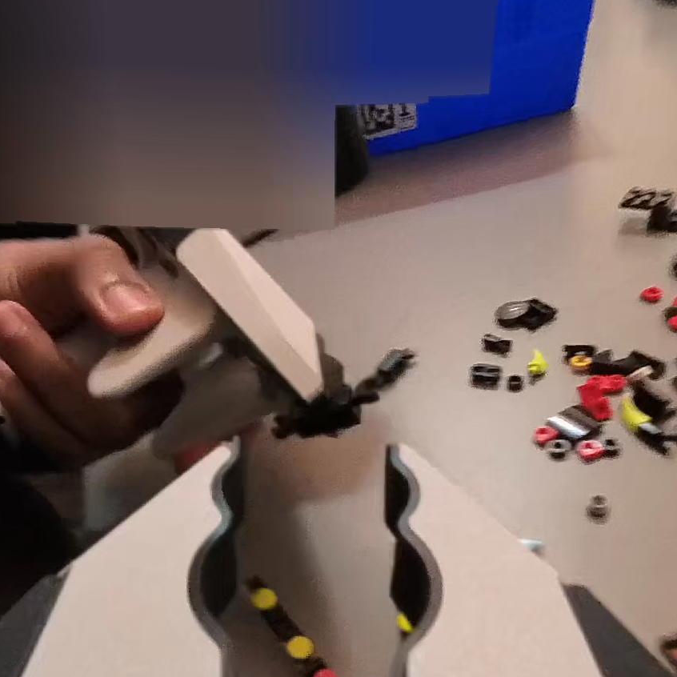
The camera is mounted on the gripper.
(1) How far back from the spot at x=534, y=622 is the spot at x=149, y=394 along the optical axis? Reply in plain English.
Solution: The spot at x=149, y=394 is farther by 155 mm.
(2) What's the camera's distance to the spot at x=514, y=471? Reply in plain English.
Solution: I'd say 261 mm.
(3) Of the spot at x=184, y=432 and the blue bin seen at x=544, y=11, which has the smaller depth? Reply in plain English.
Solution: Going with the spot at x=184, y=432.
